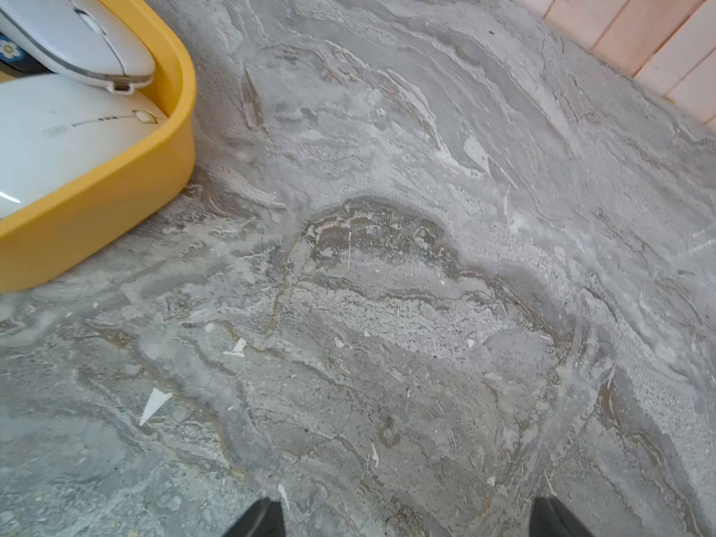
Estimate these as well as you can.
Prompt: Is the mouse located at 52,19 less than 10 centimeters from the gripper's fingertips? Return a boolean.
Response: false

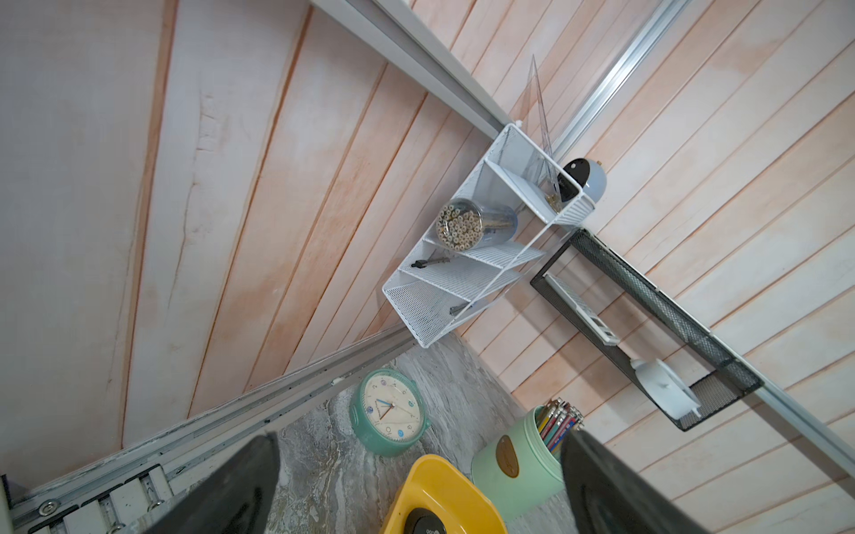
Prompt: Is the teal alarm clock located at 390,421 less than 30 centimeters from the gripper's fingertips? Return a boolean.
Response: false

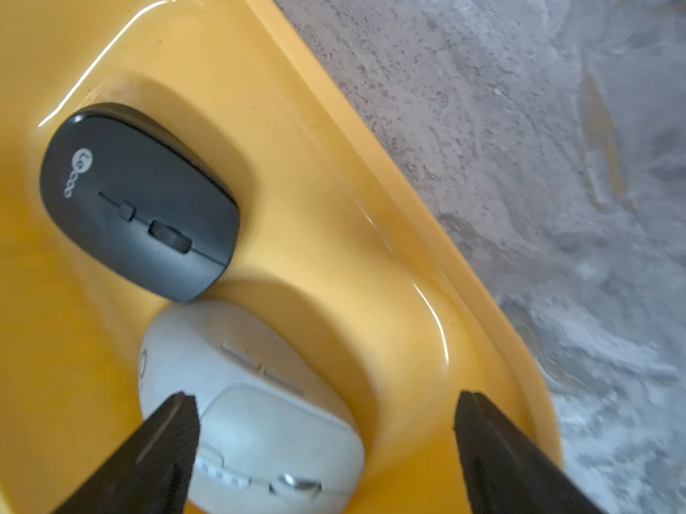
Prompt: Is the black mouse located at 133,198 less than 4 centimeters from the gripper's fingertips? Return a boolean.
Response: false

